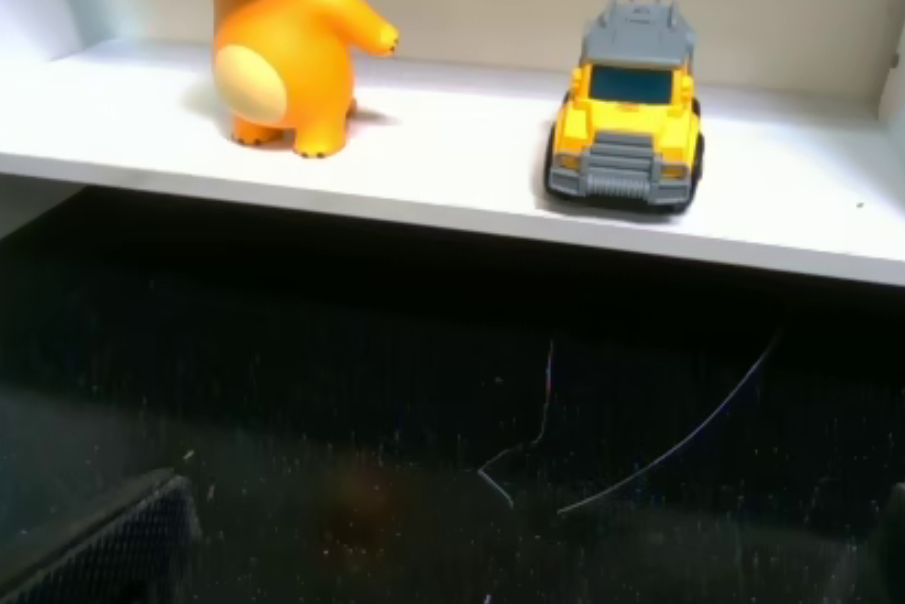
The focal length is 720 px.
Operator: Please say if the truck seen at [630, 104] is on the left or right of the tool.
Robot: right
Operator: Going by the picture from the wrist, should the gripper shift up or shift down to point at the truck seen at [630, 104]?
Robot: up
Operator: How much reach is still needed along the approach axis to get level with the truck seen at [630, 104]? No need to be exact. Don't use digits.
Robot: eight inches
